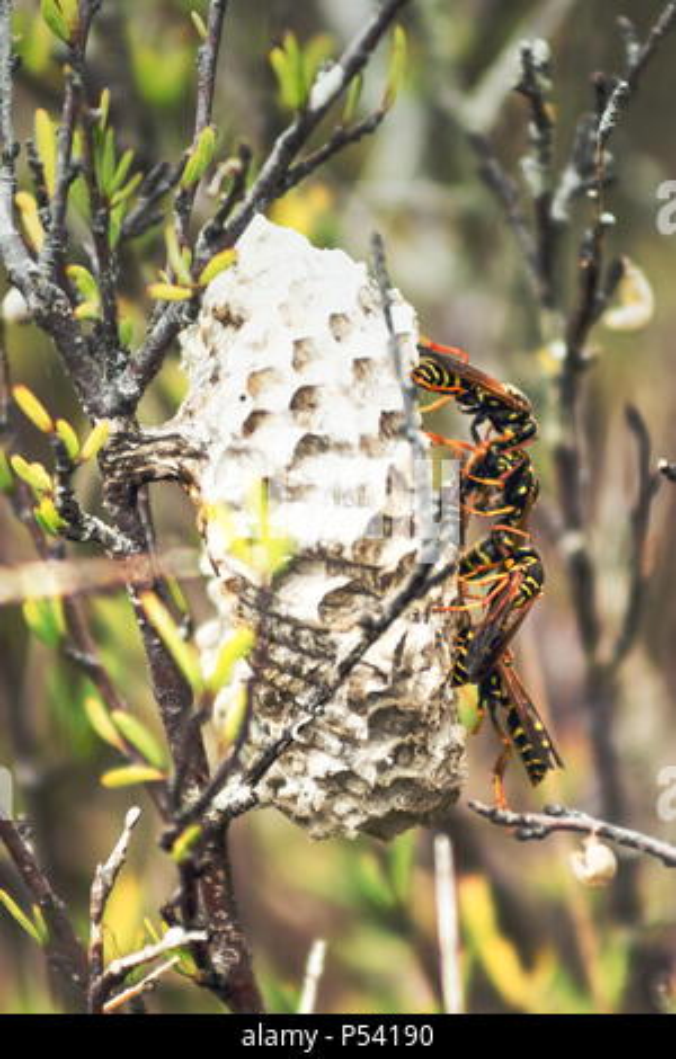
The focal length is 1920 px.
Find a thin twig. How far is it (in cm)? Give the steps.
Pixel: (102, 902)
Opposite edges: (91, 1012), (129, 810)
Span in pixels = sqrt((129 - 91)^2 + (1012 - 810)^2) = 206 px
Physical span ≈ 1.7 cm
Distance = focal length * physical span / span in pixels = 1920 * 1.7 / 206 = 15.8 cm
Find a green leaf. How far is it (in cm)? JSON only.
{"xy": [174, 641], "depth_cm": 13.8}
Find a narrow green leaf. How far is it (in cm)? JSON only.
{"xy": [46, 147], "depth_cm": 15.8}
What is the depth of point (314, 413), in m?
0.161
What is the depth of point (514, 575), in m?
0.170
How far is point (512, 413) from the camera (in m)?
0.173
